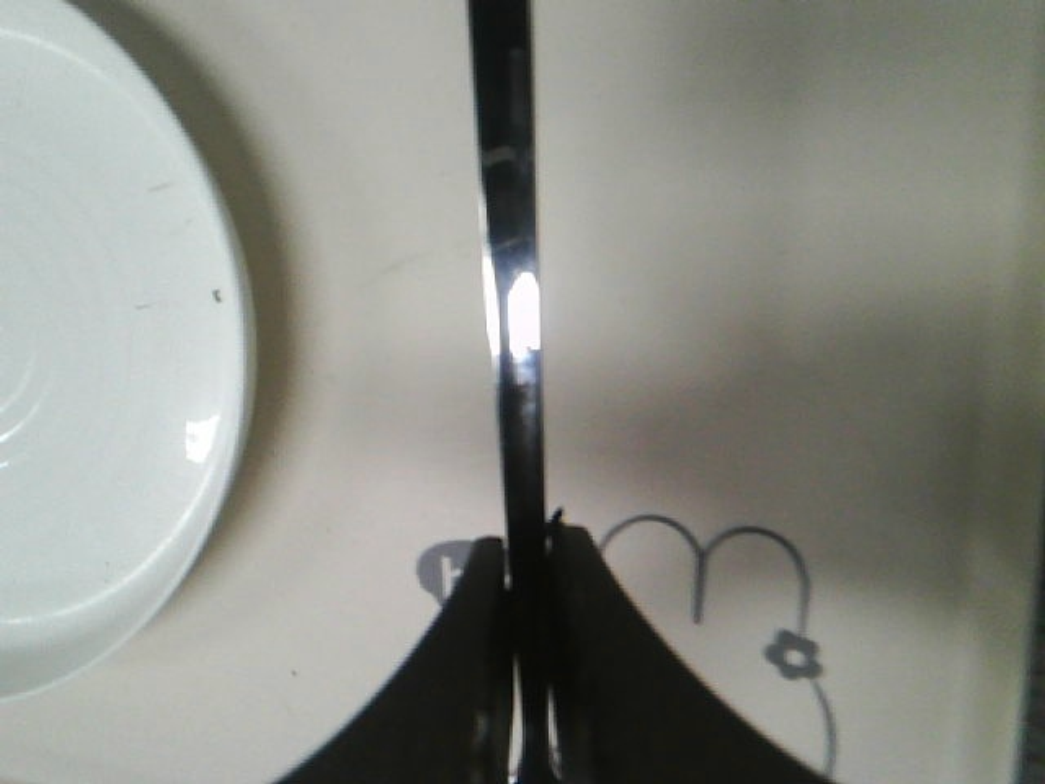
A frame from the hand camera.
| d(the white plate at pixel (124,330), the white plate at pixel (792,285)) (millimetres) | 161 |
